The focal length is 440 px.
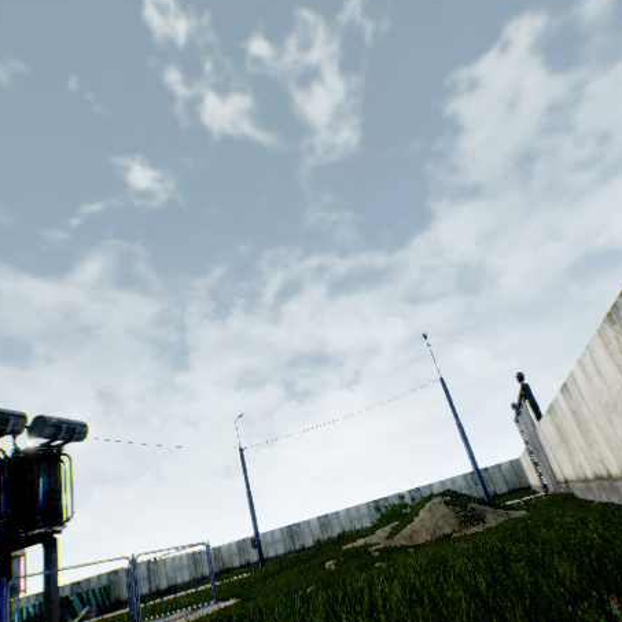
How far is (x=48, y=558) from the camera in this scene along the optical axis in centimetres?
1383

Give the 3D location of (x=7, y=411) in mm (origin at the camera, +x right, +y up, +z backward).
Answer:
(-9687, -3269, -14020)

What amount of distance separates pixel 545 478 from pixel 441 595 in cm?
2808

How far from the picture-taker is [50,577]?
44.4 feet

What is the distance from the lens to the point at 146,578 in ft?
132

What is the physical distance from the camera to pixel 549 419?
17.6 metres

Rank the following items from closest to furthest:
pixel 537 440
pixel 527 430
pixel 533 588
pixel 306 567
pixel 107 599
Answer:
pixel 533 588 → pixel 306 567 → pixel 537 440 → pixel 527 430 → pixel 107 599

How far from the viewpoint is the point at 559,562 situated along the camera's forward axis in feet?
18.5

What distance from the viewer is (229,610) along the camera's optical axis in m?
11.5

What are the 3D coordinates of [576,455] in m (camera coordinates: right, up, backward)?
(9.55, -5.23, -15.13)

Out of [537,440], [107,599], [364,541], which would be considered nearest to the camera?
[364,541]

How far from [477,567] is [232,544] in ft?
172

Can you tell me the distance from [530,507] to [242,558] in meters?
42.1

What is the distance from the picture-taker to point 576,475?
16.6 metres

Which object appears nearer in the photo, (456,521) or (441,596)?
(441,596)

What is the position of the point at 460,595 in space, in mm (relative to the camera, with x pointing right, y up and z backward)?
(1723, -3274, -4693)

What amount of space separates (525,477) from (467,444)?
2519 cm

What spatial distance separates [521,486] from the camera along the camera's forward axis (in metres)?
41.8

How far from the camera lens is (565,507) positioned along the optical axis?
50.8 feet

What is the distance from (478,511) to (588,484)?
483cm

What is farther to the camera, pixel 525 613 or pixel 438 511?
pixel 438 511

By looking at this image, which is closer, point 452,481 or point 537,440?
point 537,440

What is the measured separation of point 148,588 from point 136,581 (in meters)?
35.2
